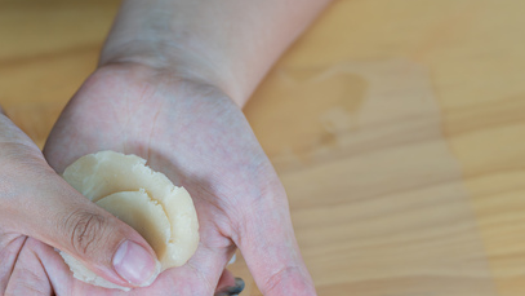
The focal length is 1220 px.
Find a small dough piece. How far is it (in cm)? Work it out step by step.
Location: (136, 207)
Edges: (76, 160), (192, 253)
Apparent size = √((192 − 76)² + (253 − 160)²) = 149 px
Real size ≈ 5.6 cm
Depth = focal length × real size ÷ apparent size = 1220 × 5.6 ÷ 149 = 45.9 cm
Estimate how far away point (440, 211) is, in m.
0.525
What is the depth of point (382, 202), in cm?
52.7
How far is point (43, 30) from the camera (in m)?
0.577
